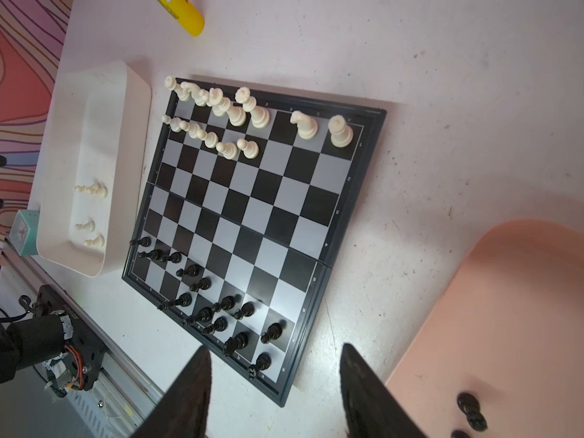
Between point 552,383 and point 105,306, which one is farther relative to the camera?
point 105,306

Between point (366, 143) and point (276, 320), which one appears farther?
point (276, 320)

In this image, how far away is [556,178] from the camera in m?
0.176

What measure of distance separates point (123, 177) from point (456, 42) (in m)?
0.374

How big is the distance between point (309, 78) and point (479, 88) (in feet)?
0.459

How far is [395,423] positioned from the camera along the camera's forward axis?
6.1 cm

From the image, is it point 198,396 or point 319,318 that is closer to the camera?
point 198,396

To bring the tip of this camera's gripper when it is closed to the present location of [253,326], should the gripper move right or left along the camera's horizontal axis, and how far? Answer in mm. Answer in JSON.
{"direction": "left", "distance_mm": 29}

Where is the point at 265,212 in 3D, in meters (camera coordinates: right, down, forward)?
(-0.026, -0.006, 0.232)

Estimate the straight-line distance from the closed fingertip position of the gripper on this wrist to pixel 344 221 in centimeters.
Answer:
12.9

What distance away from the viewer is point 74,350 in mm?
351

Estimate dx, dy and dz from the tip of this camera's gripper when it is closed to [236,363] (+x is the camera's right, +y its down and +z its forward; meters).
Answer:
(-0.046, 0.080, 0.139)

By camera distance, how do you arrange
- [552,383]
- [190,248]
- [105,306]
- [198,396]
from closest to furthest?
[198,396] → [552,383] → [190,248] → [105,306]

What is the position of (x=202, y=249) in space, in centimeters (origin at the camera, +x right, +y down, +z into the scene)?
(-9.7, 3.1, 25.9)

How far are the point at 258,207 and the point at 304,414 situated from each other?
0.606ft

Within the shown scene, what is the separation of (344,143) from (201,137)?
14.2cm

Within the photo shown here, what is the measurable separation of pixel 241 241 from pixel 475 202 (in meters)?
0.193

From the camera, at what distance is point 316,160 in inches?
8.53

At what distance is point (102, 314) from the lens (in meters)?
0.352

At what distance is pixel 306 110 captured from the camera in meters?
0.224

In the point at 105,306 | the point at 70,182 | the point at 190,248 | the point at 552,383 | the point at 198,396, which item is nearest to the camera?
the point at 198,396

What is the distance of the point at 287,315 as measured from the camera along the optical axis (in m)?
0.218

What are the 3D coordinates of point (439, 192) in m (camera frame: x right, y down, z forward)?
(0.114, -0.019, 0.199)

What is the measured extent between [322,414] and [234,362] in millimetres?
90

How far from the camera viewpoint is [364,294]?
0.215 m

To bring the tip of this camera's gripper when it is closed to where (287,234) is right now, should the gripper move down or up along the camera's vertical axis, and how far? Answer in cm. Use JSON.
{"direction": "up", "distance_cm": 3.7}

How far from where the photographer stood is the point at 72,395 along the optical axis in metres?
0.362
